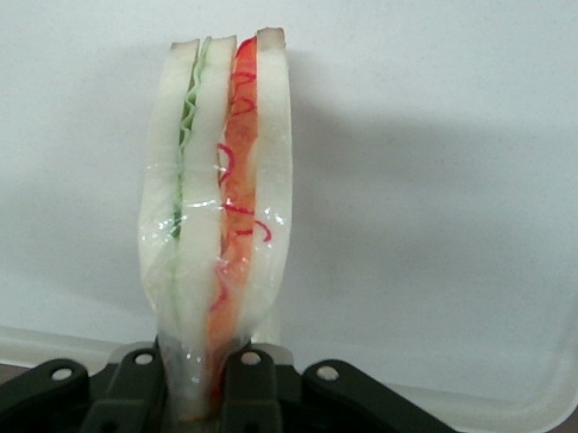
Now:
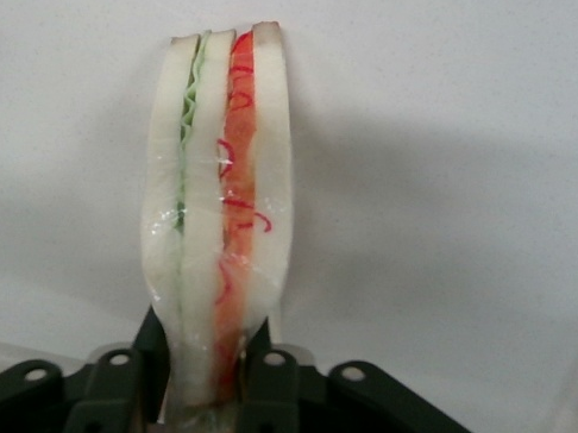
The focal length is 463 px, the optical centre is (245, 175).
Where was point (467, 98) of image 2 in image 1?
[456, 93]
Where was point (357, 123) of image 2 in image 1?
[362, 122]
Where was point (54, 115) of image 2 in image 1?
[100, 134]
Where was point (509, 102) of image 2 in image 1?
[493, 95]
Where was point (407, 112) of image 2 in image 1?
[405, 109]
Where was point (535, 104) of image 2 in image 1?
[515, 94]
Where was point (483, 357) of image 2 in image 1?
[487, 318]
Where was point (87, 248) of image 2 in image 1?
[134, 246]
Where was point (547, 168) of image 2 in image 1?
[530, 149]
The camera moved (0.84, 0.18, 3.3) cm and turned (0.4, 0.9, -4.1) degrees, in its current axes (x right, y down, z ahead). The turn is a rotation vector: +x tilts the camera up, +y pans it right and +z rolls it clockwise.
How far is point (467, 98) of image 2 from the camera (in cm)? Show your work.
Same point in image 1: (456, 93)
Lens distortion: small
Without the rotation = (456, 93) rotated by (-0.4, -0.9, 4.1) degrees = (452, 112)
Disparity in x = 452 − 467 = -15 px
Pixels from centre = 452 − 245 = 207 px
Depth = (focal length × move right − pixels from centre × move ahead) ÷ disparity = (463 × 0.84 − 207 × 3.3) ÷ (-15) = (388.92 − 683.1) ÷ (-15) = -294.18 ÷ (-15) = 19.6 cm
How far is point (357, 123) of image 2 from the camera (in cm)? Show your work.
Same point in image 1: (362, 122)
Lens distortion: small
Without the rotation = (362, 122) rotated by (-0.4, -0.9, 4.1) degrees = (358, 134)
Disparity in y = 134 − 123 = 11 px
Pixels from centre = 134 − 175 = -41 px
Depth = (focal length × move down − pixels from centre × move ahead) ÷ disparity = (463 × 0.18 − (-41) × 3.3) ÷ 11 = (83.34 − (-135.3)) ÷ 11 = 218.64 ÷ 11 = 19.9 cm
